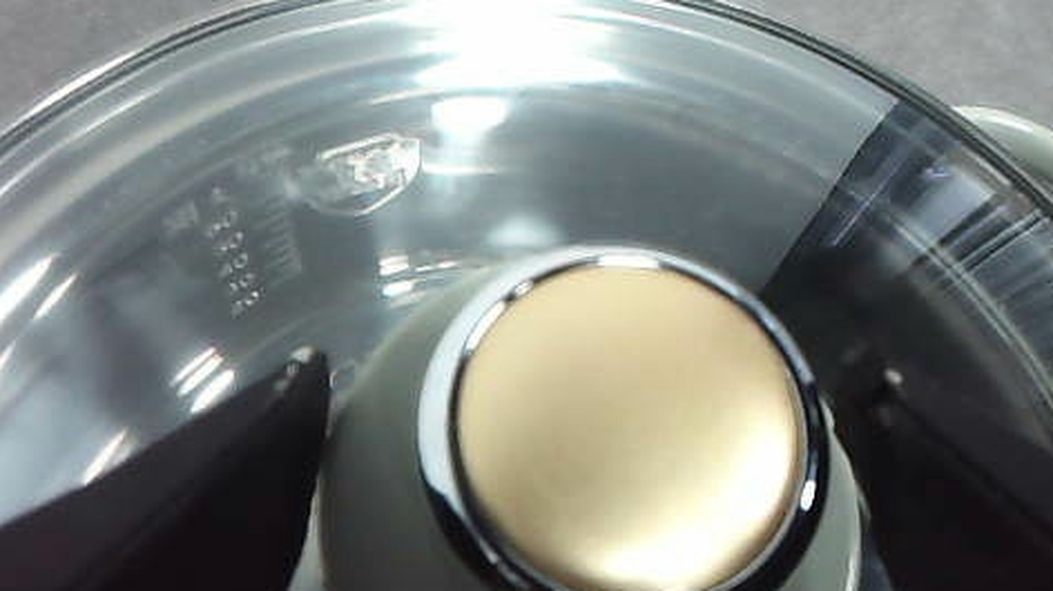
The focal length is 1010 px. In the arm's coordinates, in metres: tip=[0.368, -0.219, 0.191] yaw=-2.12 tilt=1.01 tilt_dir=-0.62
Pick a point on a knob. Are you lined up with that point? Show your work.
Knob: pixel (623, 442)
Where the gripper would land if lowered straight down: (585, 382)
Offset right in the picture ≈ 0.001 m
Offset up in the picture ≈ -0.017 m
Picture right, in the arm's axes = (cos(yaw), sin(yaw)) = (cos(-2.12), sin(-2.12)) = (-0.522, -0.853)
Picture up, in the arm's axes = (-sin(yaw), cos(yaw)) = (0.853, -0.522)
Move = offset right * picture right + offset up * picture up = 0.001 * (-0.522, -0.853) + (-0.017) * (0.853, -0.522) = (-0.015, 0.008) m
Target = tip + move = (0.368, -0.219) + (-0.015, 0.008) = (0.353, -0.211) m
Length of the move = sqrt((-0.015)^2 + 0.008^2) = 0.017 m
Lined up (within 0.02 m)? 0.017 < 0.02, so yes
